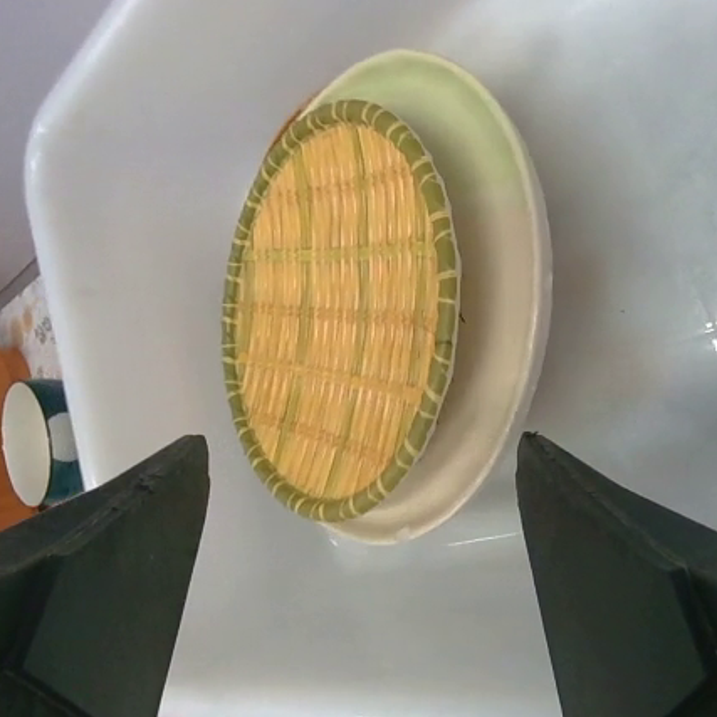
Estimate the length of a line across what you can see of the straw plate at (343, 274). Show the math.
Real span ≈ 17.3 cm
Edges: (332, 521), (349, 102)
Apparent span = sqrt((349 - 332)^2 + (521 - 102)^2) = 419 px
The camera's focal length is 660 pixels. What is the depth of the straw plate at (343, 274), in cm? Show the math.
Distance from the camera = focal length * real span / apparent span = 660 * 17.3 / 419 = 27.3 cm
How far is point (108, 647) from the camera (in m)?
0.094
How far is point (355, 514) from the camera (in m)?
0.263
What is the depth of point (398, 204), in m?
0.248
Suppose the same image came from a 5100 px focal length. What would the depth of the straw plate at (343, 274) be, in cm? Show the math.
Distance from the camera = focal length * real span / apparent span = 5100 * 17.3 / 419 = 210.6 cm
